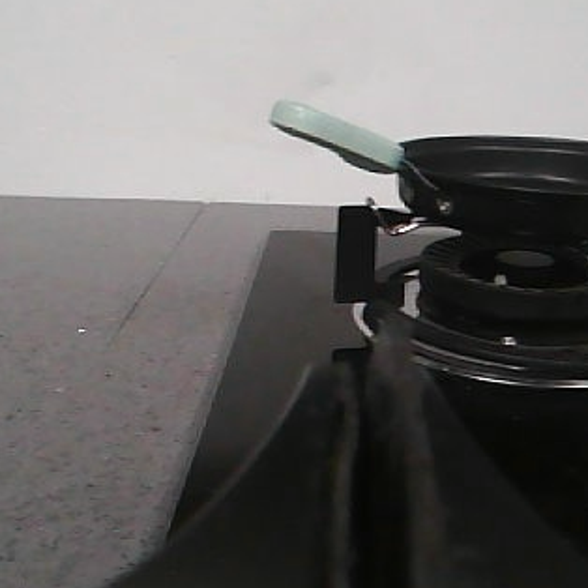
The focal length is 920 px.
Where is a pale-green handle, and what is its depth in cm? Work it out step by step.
Location: (364, 148)
Opposite edges: (271, 111), (400, 163)
Apparent span = √((400 - 271)² + (163 - 111)²) = 139 px
Actual span ≈ 6.2 cm
Distance = focal length · actual span / apparent span = 920 · 6.2 / 139 = 41.0 cm
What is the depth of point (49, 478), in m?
0.329
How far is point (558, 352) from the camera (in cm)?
41.0
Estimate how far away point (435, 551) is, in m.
0.075
